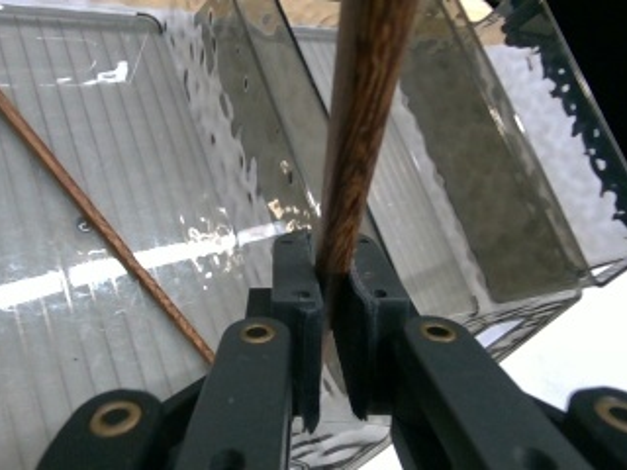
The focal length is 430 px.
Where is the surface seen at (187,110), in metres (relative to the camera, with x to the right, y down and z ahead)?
(-0.075, -0.074, 0.247)

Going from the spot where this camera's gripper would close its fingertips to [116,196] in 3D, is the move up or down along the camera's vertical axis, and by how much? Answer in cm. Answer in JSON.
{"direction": "up", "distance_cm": 2.6}

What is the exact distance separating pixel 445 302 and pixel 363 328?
0.256 meters

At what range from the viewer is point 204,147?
0.242 metres

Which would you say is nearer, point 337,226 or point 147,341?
point 337,226

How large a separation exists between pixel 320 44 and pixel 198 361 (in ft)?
0.853

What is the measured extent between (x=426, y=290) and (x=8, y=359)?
0.825 feet

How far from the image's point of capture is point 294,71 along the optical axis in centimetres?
20.8

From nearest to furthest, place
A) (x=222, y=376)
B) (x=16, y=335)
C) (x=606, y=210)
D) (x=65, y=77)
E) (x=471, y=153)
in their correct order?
(x=222, y=376), (x=16, y=335), (x=65, y=77), (x=471, y=153), (x=606, y=210)

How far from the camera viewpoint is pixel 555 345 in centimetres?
38.1

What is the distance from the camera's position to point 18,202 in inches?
7.15

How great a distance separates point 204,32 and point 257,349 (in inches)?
8.11

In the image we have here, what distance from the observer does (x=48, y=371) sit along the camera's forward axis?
0.168m

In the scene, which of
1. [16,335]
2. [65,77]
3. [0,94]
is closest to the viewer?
[16,335]

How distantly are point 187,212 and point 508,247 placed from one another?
22.9 cm

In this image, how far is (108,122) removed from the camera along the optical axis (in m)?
0.218

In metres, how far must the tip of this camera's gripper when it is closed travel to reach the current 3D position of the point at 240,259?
0.127

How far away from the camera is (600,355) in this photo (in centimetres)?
41.6

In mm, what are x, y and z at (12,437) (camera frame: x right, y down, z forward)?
(-116, 78, 154)

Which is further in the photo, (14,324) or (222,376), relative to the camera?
(14,324)

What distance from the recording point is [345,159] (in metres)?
0.066

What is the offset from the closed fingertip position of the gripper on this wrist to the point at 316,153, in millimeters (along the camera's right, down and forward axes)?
(-2, -47, 97)

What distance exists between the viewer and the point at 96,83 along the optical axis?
222 millimetres

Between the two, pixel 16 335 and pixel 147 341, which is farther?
pixel 147 341

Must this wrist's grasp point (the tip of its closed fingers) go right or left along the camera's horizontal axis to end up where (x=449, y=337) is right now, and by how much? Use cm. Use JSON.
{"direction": "right", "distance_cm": 2.0}

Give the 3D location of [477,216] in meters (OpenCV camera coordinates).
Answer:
(0.124, -0.014, 0.331)
